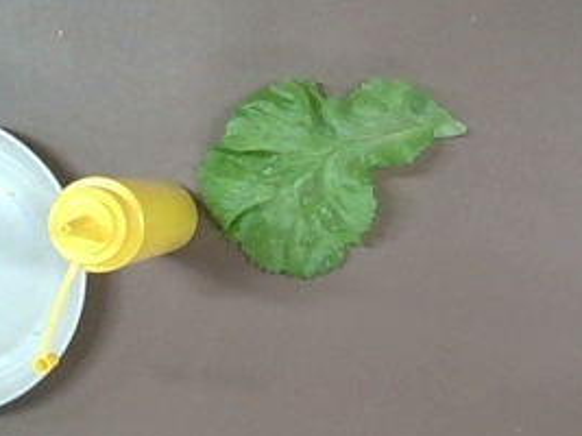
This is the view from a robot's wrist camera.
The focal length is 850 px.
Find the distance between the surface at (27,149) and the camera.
55.4 cm
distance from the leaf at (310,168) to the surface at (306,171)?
0.3 cm
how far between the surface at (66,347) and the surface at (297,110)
21.5 cm
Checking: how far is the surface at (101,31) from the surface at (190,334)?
20.6 cm
